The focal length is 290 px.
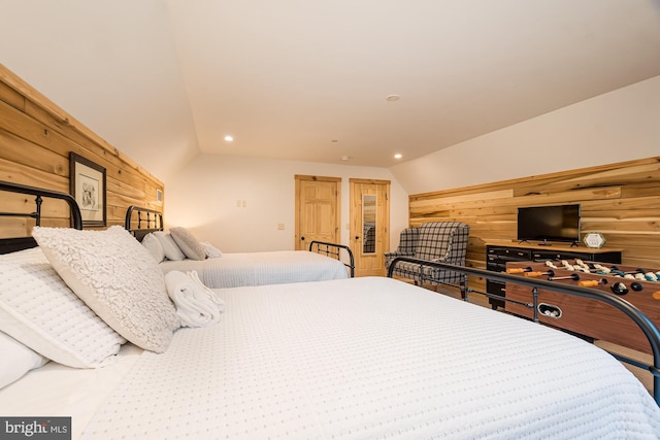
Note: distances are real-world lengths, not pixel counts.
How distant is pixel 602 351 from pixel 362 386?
86 centimetres

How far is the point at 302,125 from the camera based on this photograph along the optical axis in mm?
3312

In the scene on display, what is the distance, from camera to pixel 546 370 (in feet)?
2.66

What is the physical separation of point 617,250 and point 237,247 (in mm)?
4801

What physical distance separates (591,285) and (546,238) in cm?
206

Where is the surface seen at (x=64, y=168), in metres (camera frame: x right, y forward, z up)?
(-1.57, 1.69, 0.30)

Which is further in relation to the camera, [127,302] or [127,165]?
[127,165]

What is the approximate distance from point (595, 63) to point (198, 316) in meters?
3.03

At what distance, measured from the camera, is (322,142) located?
4.00 metres

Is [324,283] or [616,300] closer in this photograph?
[616,300]

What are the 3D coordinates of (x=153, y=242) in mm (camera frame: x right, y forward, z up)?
(-1494, 2412, -192)

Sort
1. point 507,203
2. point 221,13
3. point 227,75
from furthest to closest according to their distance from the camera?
1. point 507,203
2. point 227,75
3. point 221,13

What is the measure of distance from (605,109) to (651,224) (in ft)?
3.84

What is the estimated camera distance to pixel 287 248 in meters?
5.07

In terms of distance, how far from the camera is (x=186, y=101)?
263cm

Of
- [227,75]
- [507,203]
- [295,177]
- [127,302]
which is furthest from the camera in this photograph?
[295,177]

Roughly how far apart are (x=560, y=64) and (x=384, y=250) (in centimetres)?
420

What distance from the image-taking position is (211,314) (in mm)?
1168

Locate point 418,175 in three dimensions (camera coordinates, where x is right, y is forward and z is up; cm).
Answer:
(164, 532, 83)

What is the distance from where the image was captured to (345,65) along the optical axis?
82.6 inches

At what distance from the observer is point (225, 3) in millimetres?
1511

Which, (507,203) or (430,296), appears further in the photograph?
(507,203)

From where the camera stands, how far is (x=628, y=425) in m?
0.81
